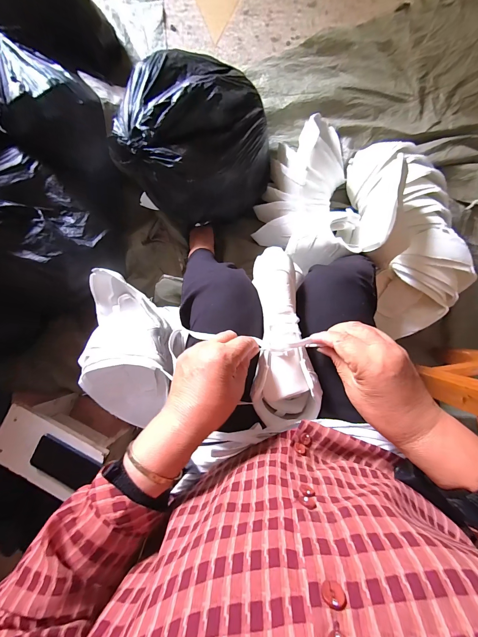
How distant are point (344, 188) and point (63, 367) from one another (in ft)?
3.135

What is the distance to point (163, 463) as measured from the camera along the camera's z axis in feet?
0.844

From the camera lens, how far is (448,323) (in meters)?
0.778

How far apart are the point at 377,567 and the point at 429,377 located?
42.6 cm

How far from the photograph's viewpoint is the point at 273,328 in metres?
0.343

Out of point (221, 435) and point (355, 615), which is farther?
point (221, 435)

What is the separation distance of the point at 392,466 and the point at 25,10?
4.124 feet

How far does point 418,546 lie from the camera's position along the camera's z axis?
0.172m

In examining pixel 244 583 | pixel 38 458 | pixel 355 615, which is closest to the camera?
pixel 355 615

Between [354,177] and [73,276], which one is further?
[354,177]

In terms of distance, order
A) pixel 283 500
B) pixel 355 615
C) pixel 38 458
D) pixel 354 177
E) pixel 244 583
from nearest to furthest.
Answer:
1. pixel 355 615
2. pixel 244 583
3. pixel 283 500
4. pixel 38 458
5. pixel 354 177

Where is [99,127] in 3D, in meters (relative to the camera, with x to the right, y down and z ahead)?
(-0.329, -0.451, 0.634)

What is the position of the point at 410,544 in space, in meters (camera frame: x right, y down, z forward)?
(0.112, 0.147, 0.174)

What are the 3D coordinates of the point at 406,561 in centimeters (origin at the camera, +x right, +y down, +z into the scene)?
(10.2, 14.9, 16.4)

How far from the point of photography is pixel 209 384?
0.895 ft

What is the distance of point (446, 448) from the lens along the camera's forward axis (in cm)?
24.2

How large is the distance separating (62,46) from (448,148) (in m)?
1.111

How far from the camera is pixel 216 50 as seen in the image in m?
0.855

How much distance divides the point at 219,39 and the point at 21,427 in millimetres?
1252

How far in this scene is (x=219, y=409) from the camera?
27.5 cm

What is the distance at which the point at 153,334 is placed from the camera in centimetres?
49.7

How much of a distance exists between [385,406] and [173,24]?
1.255 m

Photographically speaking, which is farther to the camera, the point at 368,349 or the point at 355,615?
the point at 368,349
